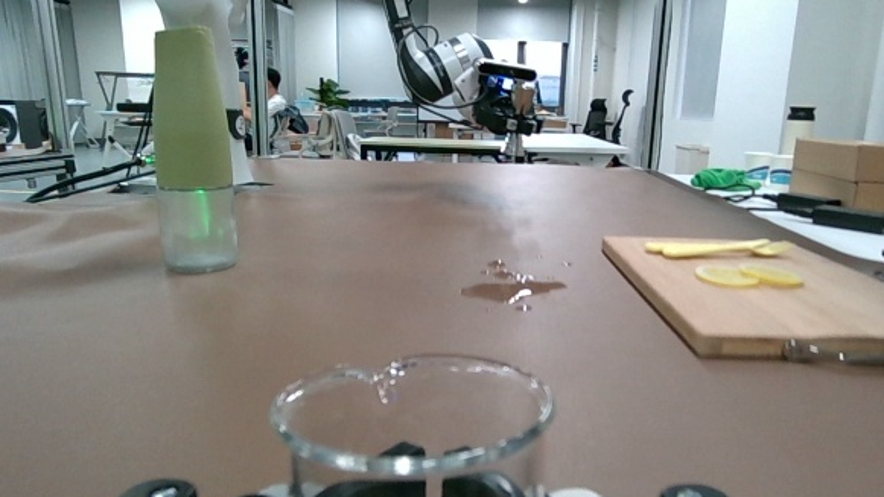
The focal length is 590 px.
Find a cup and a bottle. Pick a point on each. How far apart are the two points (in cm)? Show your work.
Cup: at (417, 493), depth ≈ 11.7 cm
Bottle: at (193, 164), depth ≈ 56.1 cm
Offset across the image ≈ 29.0 cm
Depth offset = 56.1 - 11.7 = 44.4 cm
Total distance = √(offset across the image² + depth offset²) = √(29.0² + 44.4²) = 53.0 cm
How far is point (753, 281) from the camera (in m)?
0.539
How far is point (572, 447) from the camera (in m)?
0.301
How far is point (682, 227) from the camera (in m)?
0.898
